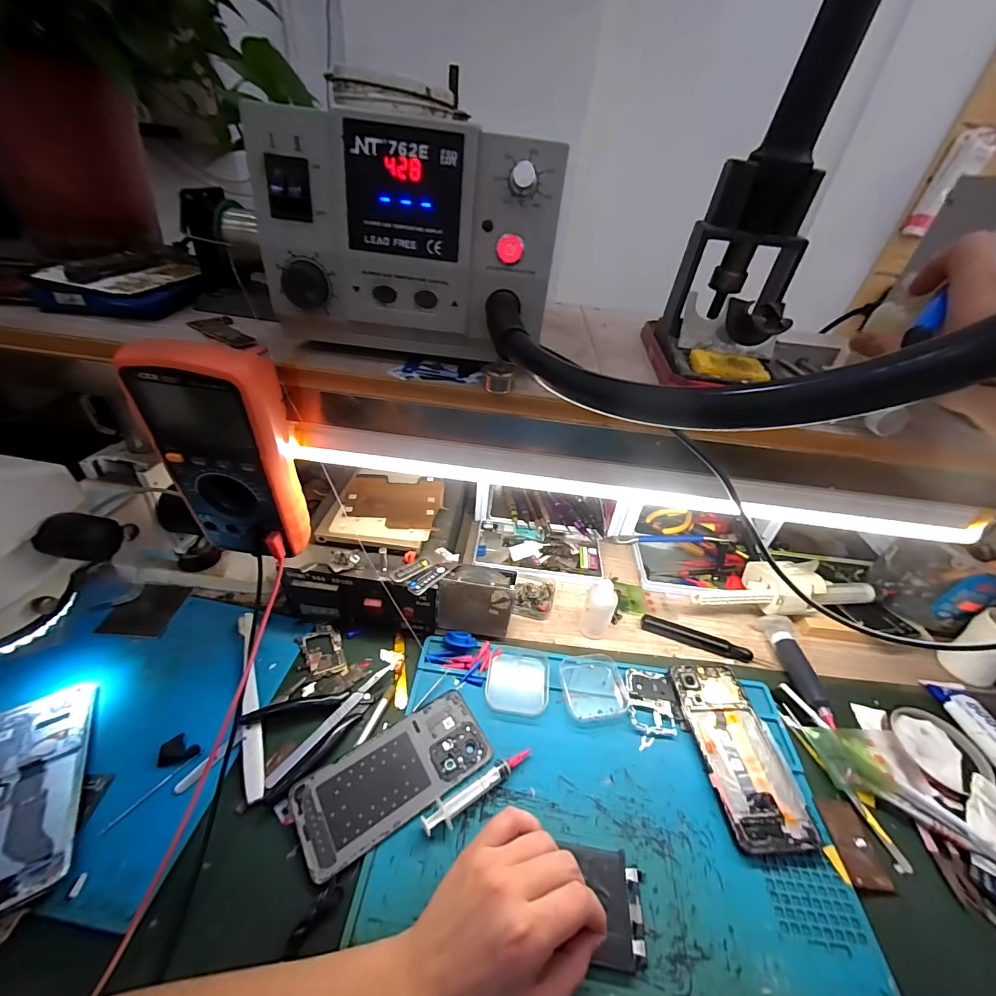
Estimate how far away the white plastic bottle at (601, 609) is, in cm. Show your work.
Endpoints: (607, 579), (592, 639)
Real size ~ 7.2 cm
Size in pixels = sqrt((607 - 592)**2 + (639 - 579)**2) = 62 px
Focal length ~ 420 px
Distance from the camera = focal length * real size / size in pixels = 420 * 7.2 / 62 = 48.8 cm
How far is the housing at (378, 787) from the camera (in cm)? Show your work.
Endpoints: (300, 845), (477, 721)
Real size ~ 18.6 cm
Size in pixels = sqrt((477 - 300)**2 + (845 - 721)**2) = 216 px
Distance from the camera = focal length * real size / size in pixels = 420 * 18.6 / 216 = 36.2 cm
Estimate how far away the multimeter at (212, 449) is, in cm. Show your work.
Endpoints: (186, 342), (258, 556)
Real size ~ 17.2 cm
Size in pixels = sqrt((258 - 186)**2 + (556 - 342)**2) = 226 px
Distance from the camera = focal length * real size / size in pixels = 420 * 17.2 / 226 = 32.0 cm
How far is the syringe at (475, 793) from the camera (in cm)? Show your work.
Endpoints: (425, 834), (527, 749)
Real size ~ 11.3 cm
Size in pixels = sqrt((527 - 425)**2 + (834 - 749)**2) = 133 px
Distance from the camera = focal length * real size / size in pixels = 420 * 11.3 / 133 = 35.7 cm
